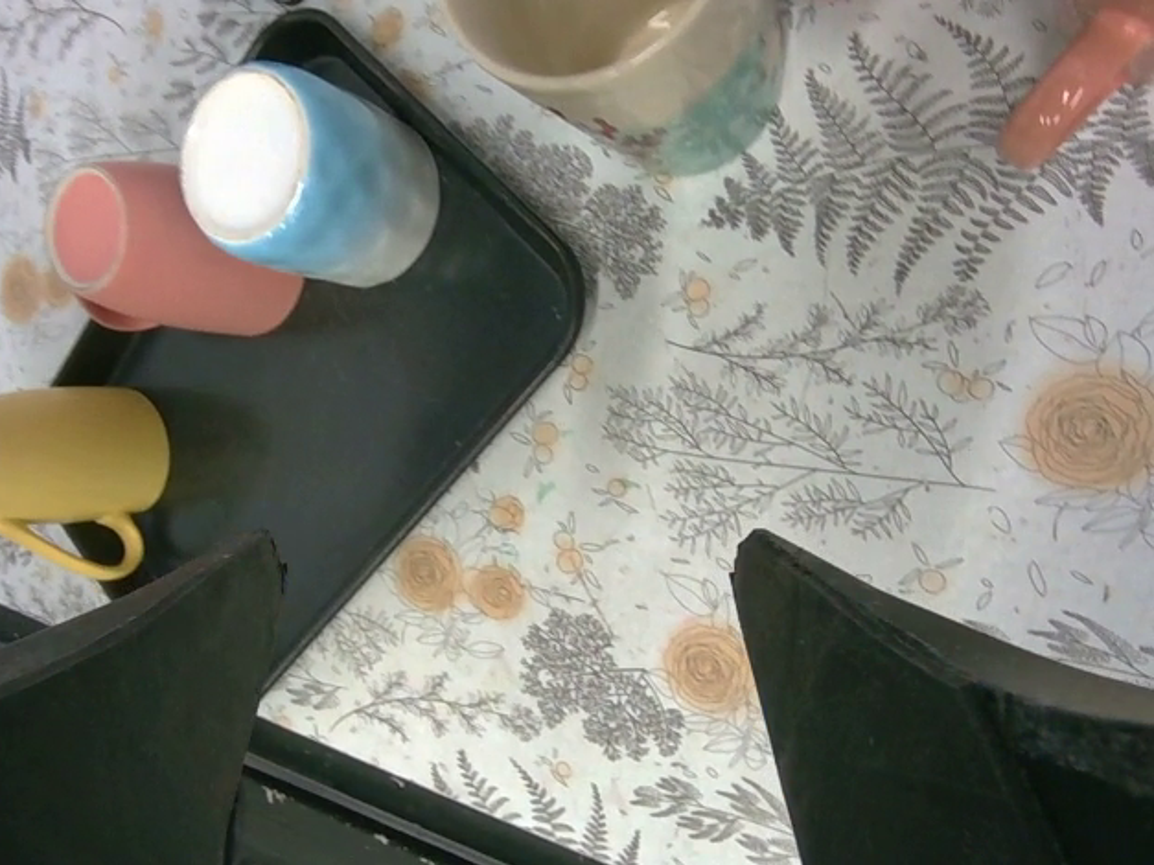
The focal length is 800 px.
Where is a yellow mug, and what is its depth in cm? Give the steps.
Position in the image: (61, 455)
Edges: (24, 545), (73, 389)
Size in the image = √((73 - 24)² + (545 - 389)²) = 164 px
True size ≈ 9.0 cm
Distance = focal length × true size / size in the image = 800 × 9.0 / 164 = 43.9 cm
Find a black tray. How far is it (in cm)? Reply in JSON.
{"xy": [332, 415], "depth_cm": 42.9}
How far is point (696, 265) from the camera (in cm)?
34.1
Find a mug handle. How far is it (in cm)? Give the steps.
Position in the image: (1084, 78)
Edges: (1051, 68), (1096, 106)
Size in the image = √((1096 - 1051)² + (106 - 68)²) = 59 px
True size ≈ 1.6 cm
Distance = focal length × true size / size in the image = 800 × 1.6 / 59 = 21.7 cm
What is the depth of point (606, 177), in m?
0.356
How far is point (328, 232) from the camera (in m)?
0.339
